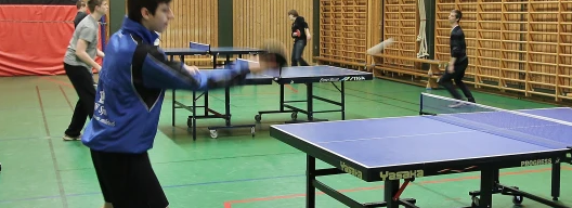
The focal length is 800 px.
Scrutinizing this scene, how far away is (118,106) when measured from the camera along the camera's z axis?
11.6 feet

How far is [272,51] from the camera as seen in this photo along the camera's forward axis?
372 cm

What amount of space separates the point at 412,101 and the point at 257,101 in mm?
2709

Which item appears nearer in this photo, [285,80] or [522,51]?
[285,80]

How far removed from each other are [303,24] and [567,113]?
10.6m

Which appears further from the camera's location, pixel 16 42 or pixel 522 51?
pixel 16 42

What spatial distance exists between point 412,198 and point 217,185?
5.80 ft

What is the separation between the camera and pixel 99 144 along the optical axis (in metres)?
3.59

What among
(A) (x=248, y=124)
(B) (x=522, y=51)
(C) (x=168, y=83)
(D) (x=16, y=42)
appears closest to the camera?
(C) (x=168, y=83)

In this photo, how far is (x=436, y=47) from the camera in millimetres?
16991

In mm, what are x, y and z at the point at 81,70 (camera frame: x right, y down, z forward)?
(-2193, -352, 8705)

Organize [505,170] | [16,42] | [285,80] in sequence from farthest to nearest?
[16,42]
[285,80]
[505,170]

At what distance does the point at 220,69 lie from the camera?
372 centimetres

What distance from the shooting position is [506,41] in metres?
14.5

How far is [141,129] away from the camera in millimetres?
3571

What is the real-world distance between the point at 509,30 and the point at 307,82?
589cm

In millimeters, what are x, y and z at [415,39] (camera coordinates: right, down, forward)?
(2882, -1431, 17778)

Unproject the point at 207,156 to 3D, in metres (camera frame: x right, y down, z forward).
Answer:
(-0.84, 0.57, 8.59)

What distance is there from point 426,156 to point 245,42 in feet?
58.4

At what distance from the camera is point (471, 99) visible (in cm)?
1152

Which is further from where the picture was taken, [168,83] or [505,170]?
[505,170]

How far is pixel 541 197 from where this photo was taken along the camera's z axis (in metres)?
6.00

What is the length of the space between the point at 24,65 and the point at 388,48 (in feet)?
27.9
